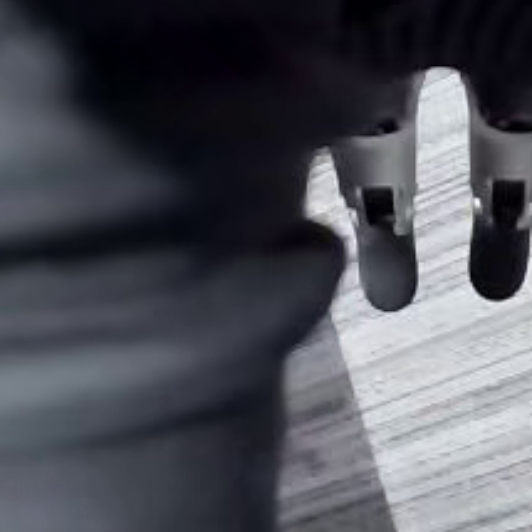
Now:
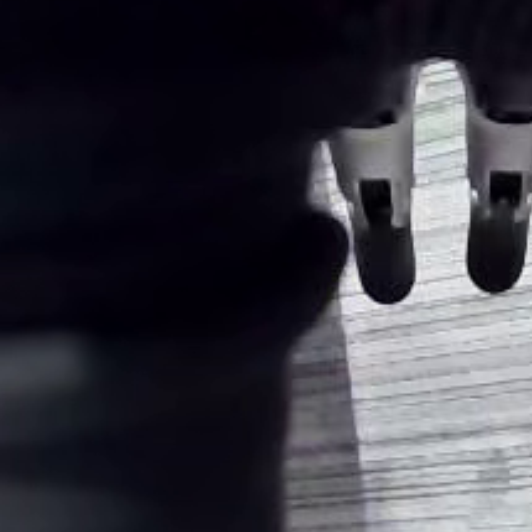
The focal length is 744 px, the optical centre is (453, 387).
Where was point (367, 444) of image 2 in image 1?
out of view
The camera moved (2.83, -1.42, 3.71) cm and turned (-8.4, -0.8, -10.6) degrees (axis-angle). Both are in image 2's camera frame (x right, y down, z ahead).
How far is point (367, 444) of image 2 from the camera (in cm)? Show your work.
Match in image 1: out of view, so can't triangulate
Depth ≈ 60.1 cm
